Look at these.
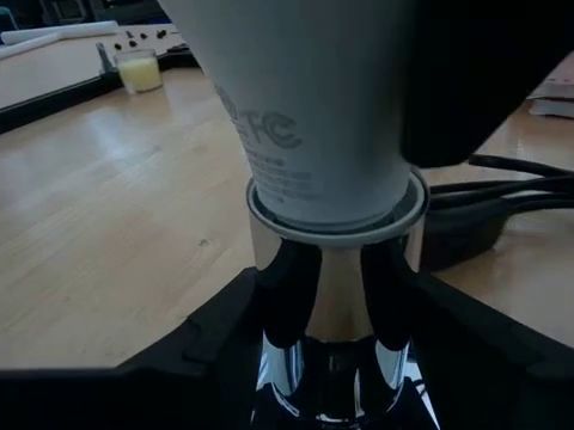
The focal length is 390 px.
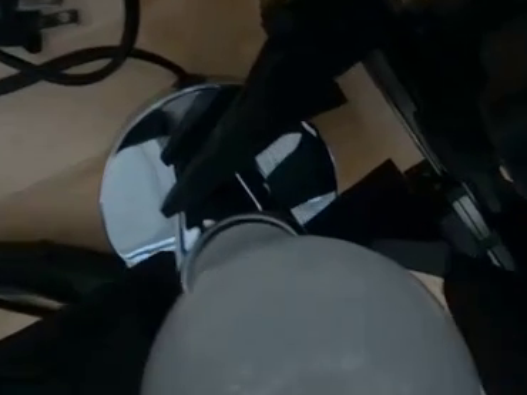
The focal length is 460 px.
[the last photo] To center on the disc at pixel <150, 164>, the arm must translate left.
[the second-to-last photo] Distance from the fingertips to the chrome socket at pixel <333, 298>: 0.026 m.
